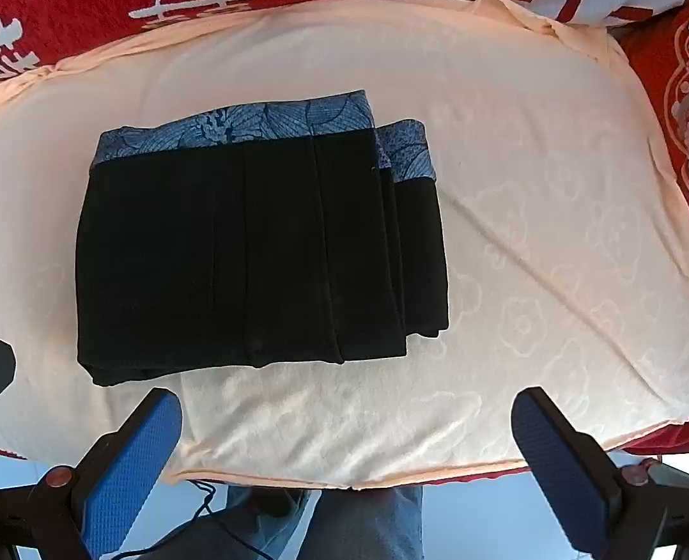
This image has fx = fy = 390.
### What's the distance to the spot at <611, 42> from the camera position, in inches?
It's 13.8 in away.

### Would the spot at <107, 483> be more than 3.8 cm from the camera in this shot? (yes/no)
yes

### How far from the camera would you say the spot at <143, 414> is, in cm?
Its depth is about 9.8 cm.

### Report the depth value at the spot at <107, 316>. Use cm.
Maybe 26.3 cm.

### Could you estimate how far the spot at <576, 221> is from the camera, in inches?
13.0 in.

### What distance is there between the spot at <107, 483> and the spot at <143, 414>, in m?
About 0.029 m, straight-line.

